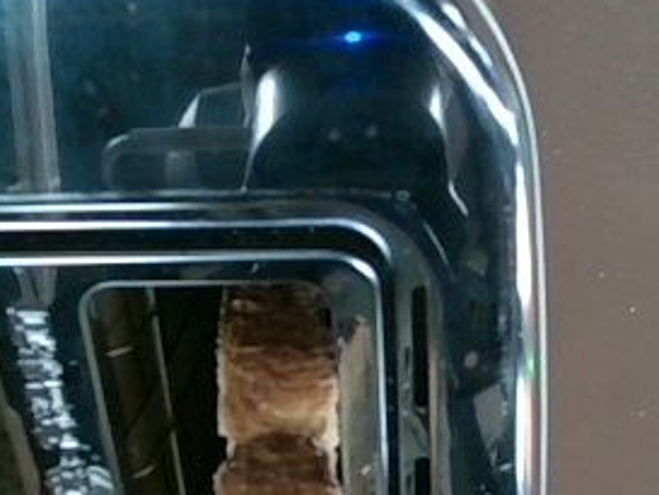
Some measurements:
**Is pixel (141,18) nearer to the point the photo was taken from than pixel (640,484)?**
yep

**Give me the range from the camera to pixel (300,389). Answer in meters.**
0.137 meters

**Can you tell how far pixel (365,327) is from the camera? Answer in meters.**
0.138 meters

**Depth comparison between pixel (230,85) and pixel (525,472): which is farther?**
pixel (525,472)

